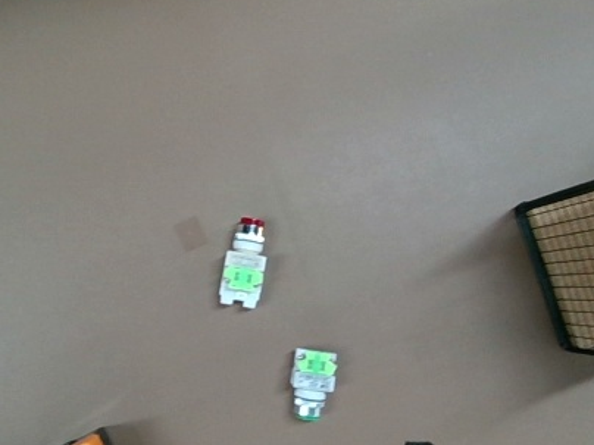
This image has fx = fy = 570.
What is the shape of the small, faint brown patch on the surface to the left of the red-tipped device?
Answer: The patch is roughly square.
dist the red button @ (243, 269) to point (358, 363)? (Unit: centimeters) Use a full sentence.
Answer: In the real scene, the red button @ (243, 269) and point (358, 363) are separated by 14.7 centimetres, point to point.
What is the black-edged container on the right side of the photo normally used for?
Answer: Holding or storing items
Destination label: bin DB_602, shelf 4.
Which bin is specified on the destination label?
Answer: The label specifies bin DB_602.
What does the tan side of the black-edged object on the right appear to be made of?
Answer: It appears to be made of a woven, wicker-like material.
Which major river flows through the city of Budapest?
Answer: The Danube
